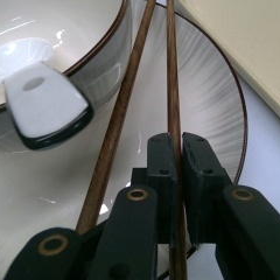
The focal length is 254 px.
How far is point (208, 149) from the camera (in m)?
0.091
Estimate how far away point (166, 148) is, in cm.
9.3
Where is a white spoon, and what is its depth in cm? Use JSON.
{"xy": [39, 99], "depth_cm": 6.0}
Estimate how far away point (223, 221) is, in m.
0.073
